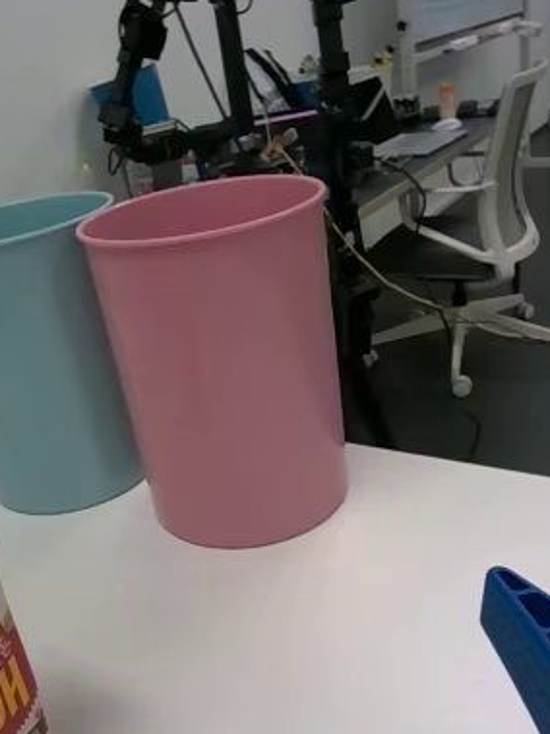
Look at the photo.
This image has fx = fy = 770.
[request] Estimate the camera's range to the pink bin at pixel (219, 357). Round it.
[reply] Maybe 0.46 meters.
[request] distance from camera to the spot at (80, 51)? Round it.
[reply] It's about 2.07 meters away.
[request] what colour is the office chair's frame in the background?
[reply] the chair's frame is white.
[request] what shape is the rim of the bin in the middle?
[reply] round, seen as an oval
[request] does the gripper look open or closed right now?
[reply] can't tell, only one blue finger shows
